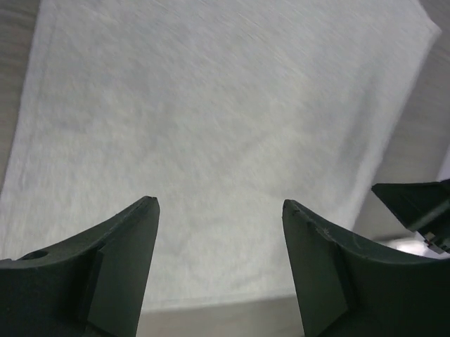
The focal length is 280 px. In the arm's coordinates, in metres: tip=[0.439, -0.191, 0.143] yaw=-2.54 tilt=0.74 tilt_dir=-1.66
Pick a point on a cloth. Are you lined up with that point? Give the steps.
Cloth: pixel (222, 109)
Where the gripper would land if it went straight down: (147, 148)
Gap right in the image ≈ 0.080 m
Gap up in the image ≈ 0.032 m
Image right, in the arm's axes = (cos(yaw), sin(yaw)) = (cos(-2.54), sin(-2.54)) = (-0.824, -0.566)
Image up, in the arm's axes = (-sin(yaw), cos(yaw)) = (0.566, -0.824)
Move = gap right * image right + gap up * image up = 0.080 * (-0.824, -0.566) + 0.032 * (0.566, -0.824) = (-0.048, -0.072) m
Goal = tip + move = (0.439, -0.191) + (-0.048, -0.072) = (0.391, -0.263) m
Length of the move = sqrt((-0.048)^2 + (-0.072)^2) = 0.087 m
Lined up (within 0.02 m)? 0.087 >= 0.02, so no
